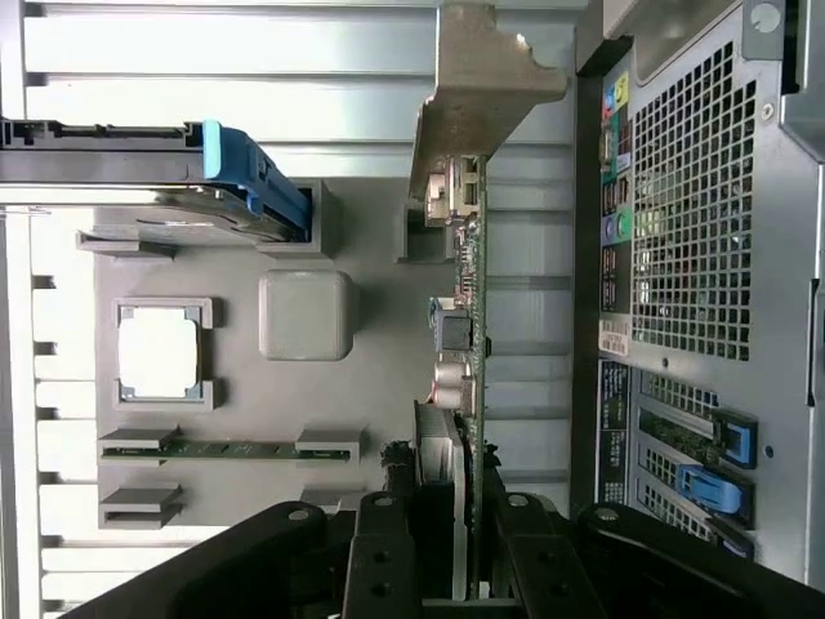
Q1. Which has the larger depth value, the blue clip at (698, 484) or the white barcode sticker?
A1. the white barcode sticker

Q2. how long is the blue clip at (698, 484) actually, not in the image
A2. 0.025 metres

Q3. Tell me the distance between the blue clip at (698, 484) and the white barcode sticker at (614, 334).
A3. 0.105 metres

